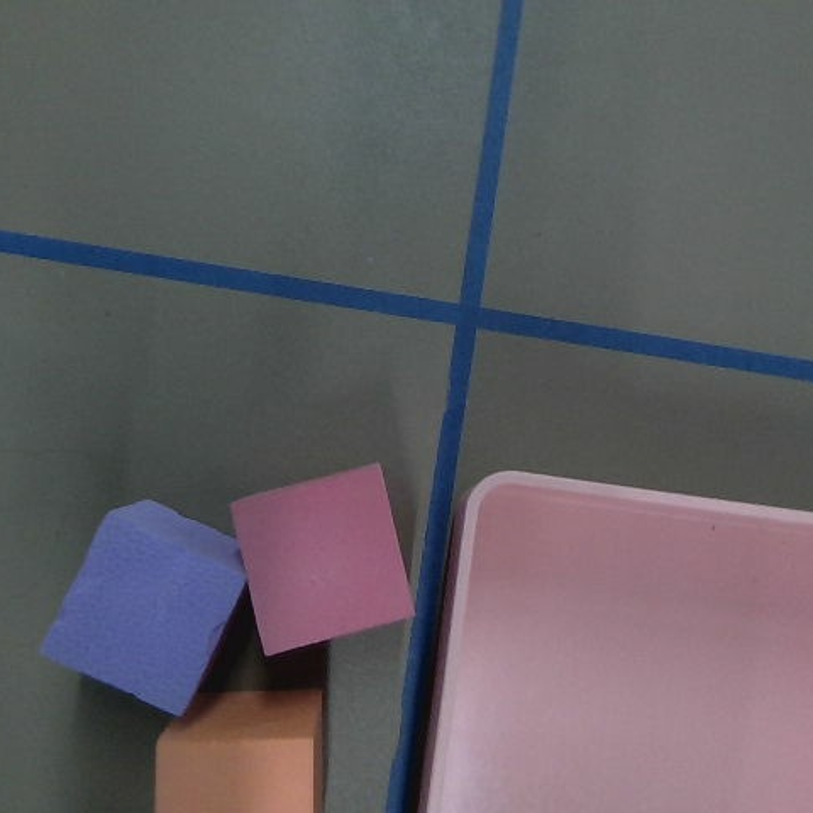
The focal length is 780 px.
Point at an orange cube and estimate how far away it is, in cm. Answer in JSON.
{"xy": [244, 749], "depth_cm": 29.8}
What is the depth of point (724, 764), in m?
0.365
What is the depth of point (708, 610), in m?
0.368
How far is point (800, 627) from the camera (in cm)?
37.0
